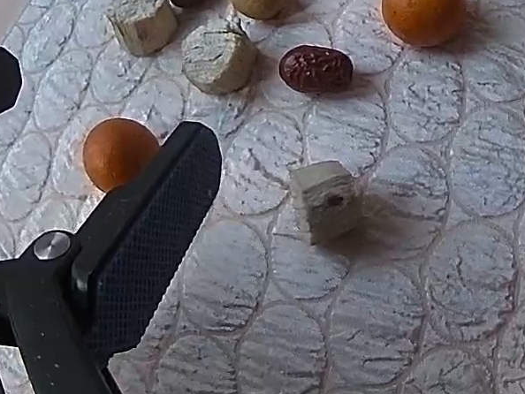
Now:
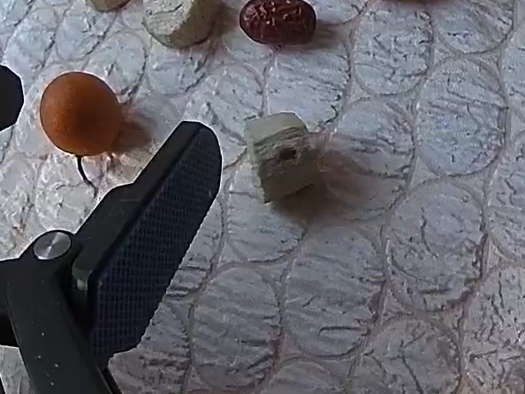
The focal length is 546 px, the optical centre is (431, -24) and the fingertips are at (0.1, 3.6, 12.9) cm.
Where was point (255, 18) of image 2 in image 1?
[295, 68]
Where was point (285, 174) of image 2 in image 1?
[332, 219]
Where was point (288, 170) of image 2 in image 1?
[335, 216]
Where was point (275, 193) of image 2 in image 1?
[322, 237]
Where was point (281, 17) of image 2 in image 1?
[320, 68]
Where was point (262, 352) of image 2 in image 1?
[307, 383]
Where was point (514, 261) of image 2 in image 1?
out of view
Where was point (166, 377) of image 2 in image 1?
out of view
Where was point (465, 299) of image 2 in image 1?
[499, 329]
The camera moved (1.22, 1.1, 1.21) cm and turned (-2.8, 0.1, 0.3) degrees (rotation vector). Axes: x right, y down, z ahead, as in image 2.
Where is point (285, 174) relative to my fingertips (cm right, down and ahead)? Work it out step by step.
Match in image 1: (332, 219)
Lens distortion: significant, but it mostly cancels in the depth
With the camera's turn undone = (332, 219) rotated by (2.8, -0.1, -0.3) degrees = (334, 188)
Shift in x = 334 - 285 = 49 px
Pixels from centre = 334 - 431 = -97 px
Depth = (focal length * move right - pixels from centre * move ahead) / shift = (546 * 1.22 - (-97) * 1.21) / 49 = (666.12 - (-117.37)) / 49 = 783.49 / 49 = 16.0 cm
Right of the camera ~ -4.6 cm
Down from the camera ~ 6.3 cm
From the fingertips = (right, down, depth) - fingertips = (-4.6, 6.3, 16.0) - (0.1, 3.6, 12.9) = (-4.7, 2.7, 3.1) cm
Would the fingertips close on that exact spot? no
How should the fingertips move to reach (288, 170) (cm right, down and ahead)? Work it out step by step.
Match in image 1: (335, 216)
Lens distortion: significant, but it mostly cancels in the depth
With the camera's turn undone = (335, 216) rotated by (2.8, -0.1, -0.3) degrees = (337, 185)
Shift in x = 337 - 288 = 49 px
Pixels from centre = 337 - 431 = -94 px
Depth = (focal length * move right - pixels from centre * move ahead) / shift = (546 * 1.22 - (-94) * 1.21) / 49 = (666.12 - (-113.74)) / 49 = 779.86 / 49 = 15.9 cm
Right of the camera ~ -4.5 cm
Down from the camera ~ 6.1 cm
From the fingertips = (right, down, depth) - fingertips = (-4.5, 6.1, 15.9) - (0.1, 3.6, 12.9) = (-4.6, 2.5, 3.0) cm
Would the fingertips close on that exact spot? no
